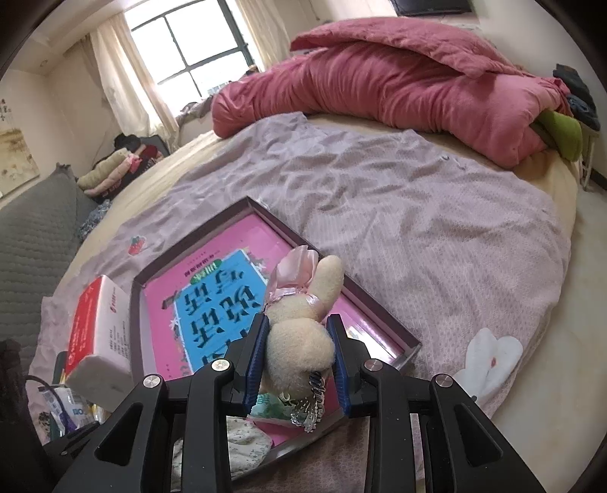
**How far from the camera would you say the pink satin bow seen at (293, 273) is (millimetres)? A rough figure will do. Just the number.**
130

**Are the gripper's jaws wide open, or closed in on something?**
Closed in on something

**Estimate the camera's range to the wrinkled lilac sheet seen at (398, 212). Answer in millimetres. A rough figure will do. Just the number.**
240

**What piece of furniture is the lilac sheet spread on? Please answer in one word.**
Bed

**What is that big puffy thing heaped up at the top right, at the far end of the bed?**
It's a bunched-up pinkish-red quilt.

